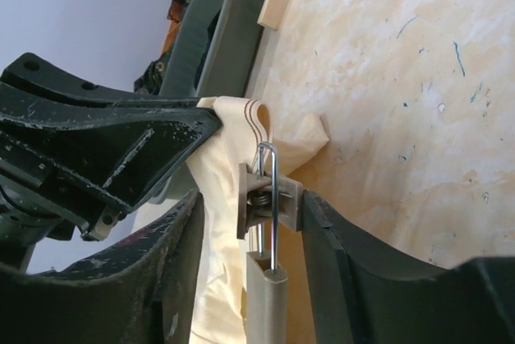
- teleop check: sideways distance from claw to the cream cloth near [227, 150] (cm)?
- 1.6 cm to the left
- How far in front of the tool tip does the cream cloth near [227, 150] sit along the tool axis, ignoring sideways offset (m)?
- approximately 0.040 m
